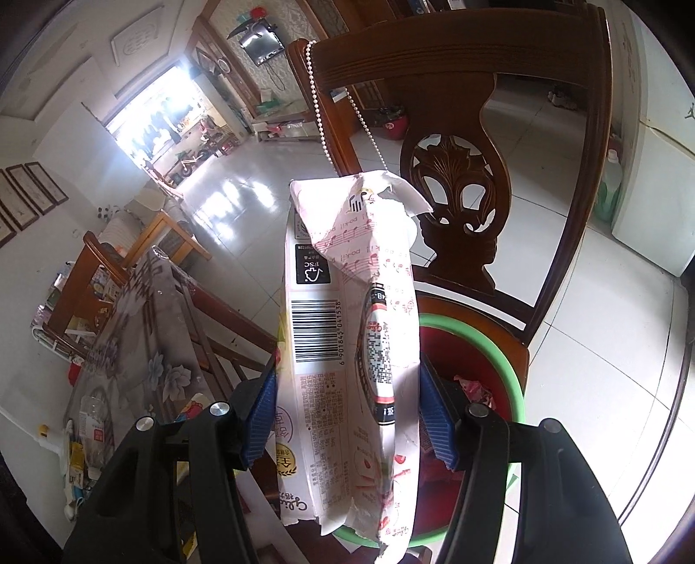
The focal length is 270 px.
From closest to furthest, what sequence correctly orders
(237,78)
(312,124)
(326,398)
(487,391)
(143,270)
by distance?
(326,398)
(487,391)
(143,270)
(312,124)
(237,78)

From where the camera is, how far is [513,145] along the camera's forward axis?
130.7 cm

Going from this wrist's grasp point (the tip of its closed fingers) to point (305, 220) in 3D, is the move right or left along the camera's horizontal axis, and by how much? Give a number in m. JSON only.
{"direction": "left", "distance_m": 0.019}

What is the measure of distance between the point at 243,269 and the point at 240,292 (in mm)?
195

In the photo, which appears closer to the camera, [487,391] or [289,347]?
[289,347]

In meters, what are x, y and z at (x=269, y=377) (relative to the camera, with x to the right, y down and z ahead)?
(-0.029, 0.032, 0.094)

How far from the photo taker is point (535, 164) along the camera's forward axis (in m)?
1.155

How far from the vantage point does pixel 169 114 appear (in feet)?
10.481

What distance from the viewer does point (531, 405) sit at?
657mm

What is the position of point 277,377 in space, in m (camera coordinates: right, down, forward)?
(-0.027, 0.032, 0.096)

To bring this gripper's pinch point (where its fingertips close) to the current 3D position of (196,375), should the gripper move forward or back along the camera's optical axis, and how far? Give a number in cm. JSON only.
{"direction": "forward", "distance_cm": 16.9}

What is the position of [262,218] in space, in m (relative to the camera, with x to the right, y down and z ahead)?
(-0.671, -0.585, 1.964)

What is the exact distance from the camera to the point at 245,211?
7.167 feet

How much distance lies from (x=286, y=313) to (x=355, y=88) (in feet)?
8.216

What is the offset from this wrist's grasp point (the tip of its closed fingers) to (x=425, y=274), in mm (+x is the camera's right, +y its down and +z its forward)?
(153, -72, 392)

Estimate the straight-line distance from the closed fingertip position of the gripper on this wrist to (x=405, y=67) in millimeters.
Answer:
328

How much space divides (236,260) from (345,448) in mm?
1907

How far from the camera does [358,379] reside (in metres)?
0.094

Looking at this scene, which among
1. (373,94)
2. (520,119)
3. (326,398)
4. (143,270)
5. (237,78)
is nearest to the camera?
(326,398)

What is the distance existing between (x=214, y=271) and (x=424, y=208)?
2.034 m

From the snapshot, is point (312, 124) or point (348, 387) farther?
point (312, 124)

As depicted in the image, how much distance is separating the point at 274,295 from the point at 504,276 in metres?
1.130

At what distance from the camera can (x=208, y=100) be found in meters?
3.269

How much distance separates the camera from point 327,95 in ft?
1.028

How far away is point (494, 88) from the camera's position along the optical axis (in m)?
0.193

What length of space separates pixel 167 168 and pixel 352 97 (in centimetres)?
390.6
